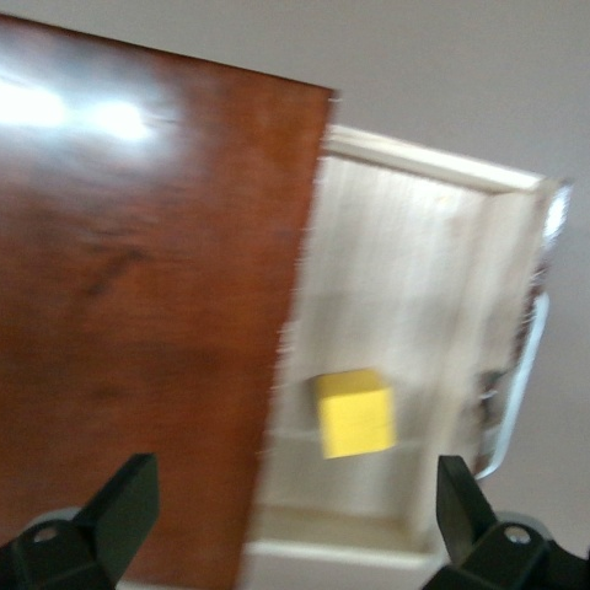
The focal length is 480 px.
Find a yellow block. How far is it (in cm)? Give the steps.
Location: (354, 398)
Edge pixels: (350, 372), (361, 452)
Apparent size = sqrt((361 - 350)^2 + (452 - 372)^2) = 81 px
True size ≈ 6.4 cm
Depth = focal length * true size / apparent size = 480 * 6.4 / 81 = 37.9 cm
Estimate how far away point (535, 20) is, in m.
0.474
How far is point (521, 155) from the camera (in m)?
0.498
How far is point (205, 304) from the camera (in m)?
0.290
